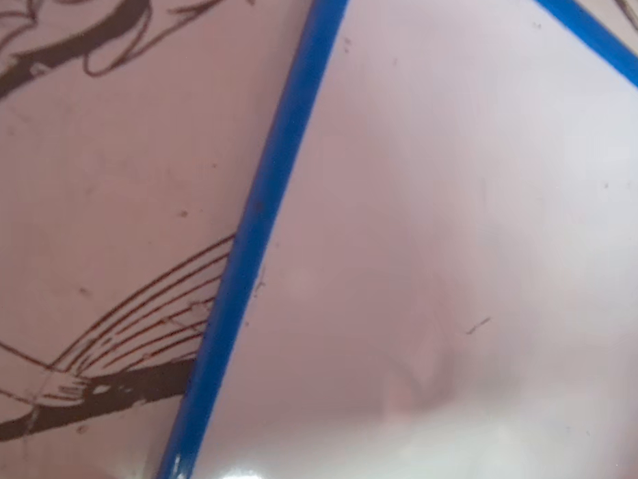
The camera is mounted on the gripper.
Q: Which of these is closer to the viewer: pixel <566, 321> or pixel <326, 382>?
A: pixel <326, 382>
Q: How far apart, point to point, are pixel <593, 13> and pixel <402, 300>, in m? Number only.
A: 0.082
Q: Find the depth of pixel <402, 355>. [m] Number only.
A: 0.110
